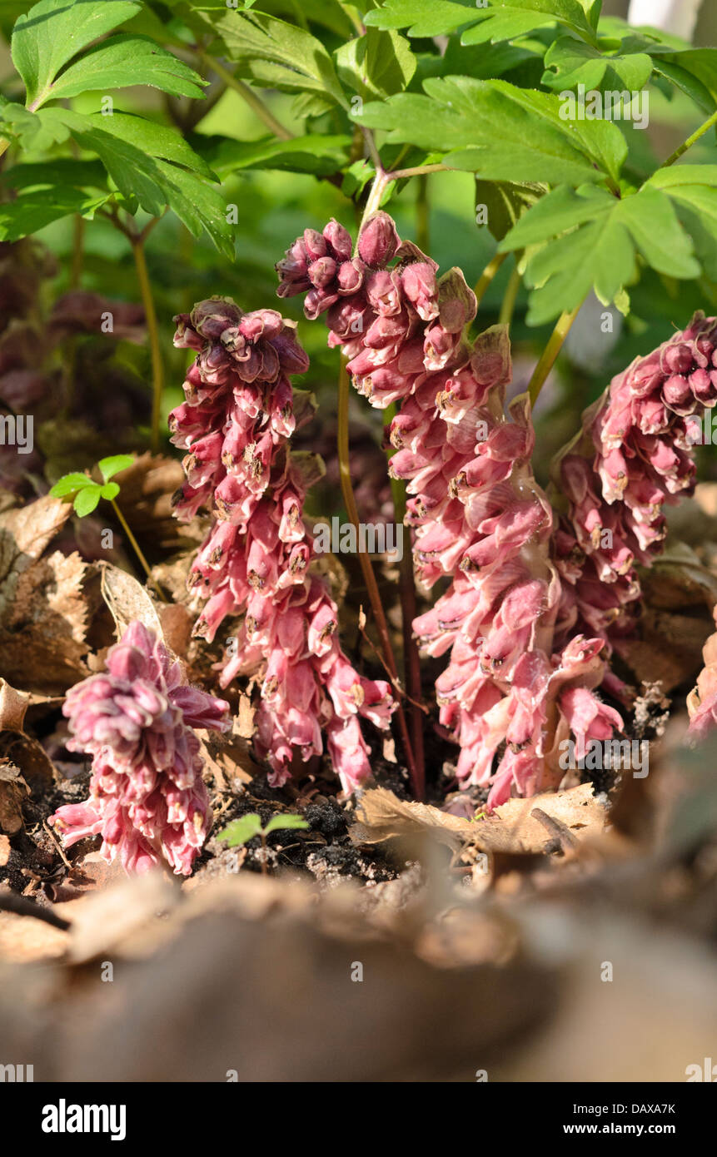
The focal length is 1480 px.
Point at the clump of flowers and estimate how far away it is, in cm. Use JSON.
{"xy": [462, 504], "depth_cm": 32.2}
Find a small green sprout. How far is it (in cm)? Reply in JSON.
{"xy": [106, 491], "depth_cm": 34.4}
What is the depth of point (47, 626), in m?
0.362
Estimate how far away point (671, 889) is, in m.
0.244
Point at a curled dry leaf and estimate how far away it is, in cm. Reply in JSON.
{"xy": [477, 832], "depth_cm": 30.1}
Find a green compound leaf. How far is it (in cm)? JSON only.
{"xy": [500, 132], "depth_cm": 28.1}
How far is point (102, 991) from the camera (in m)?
0.241
